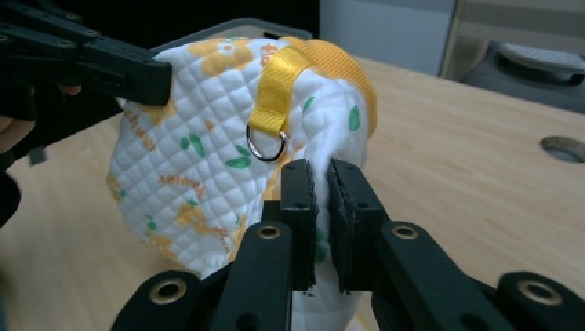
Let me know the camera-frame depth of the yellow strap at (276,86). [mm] 132 millimetres
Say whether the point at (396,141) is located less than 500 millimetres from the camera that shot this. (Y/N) Y
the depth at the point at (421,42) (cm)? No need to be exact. 134 centimetres
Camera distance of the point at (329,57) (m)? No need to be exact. 0.15 metres
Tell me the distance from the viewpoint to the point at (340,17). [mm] 1497 millimetres
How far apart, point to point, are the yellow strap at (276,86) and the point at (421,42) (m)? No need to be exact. 1.44 metres
